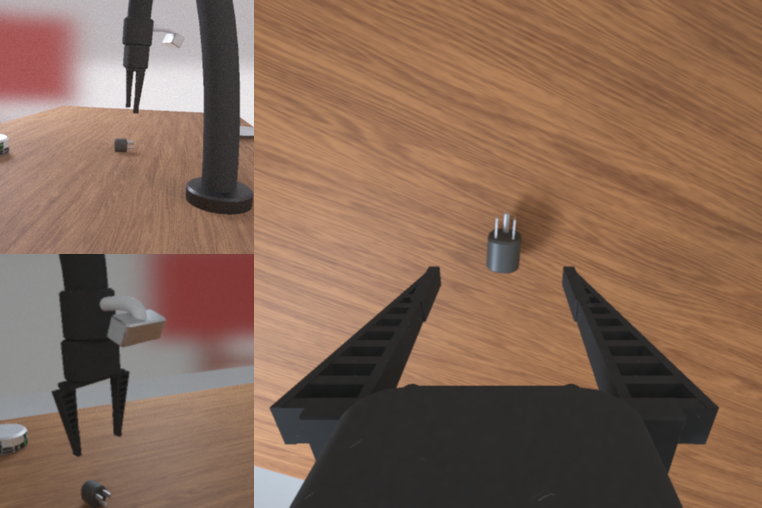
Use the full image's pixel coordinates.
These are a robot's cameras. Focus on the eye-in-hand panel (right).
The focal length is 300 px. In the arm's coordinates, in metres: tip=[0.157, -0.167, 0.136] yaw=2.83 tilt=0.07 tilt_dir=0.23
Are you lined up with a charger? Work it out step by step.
Charger: pixel (504, 248)
Going straight down, the gripper lands at: (510, 218)
Offset right in the picture ≈ -0.004 m
Offset up in the picture ≈ -0.013 m
Picture right, in the arm's axes = (cos(yaw), sin(yaw)) = (cos(2.83), sin(2.83)) = (-0.952, 0.307)
Picture up, in the arm's axes = (-sin(yaw), cos(yaw)) = (-0.307, -0.952)
Move = offset right × picture right + offset up × picture up = -0.004 × (-0.952, 0.307) + (-0.013) × (-0.307, -0.952) = (0.008, 0.011) m
Target = tip + move = (0.157, -0.167) + (0.008, 0.011) = (0.165, -0.156) m
Distance to move = √(0.008² + 0.011²) = 0.014 m
Lined up (within 0.02 m)? 0.014 < 0.02, so yes
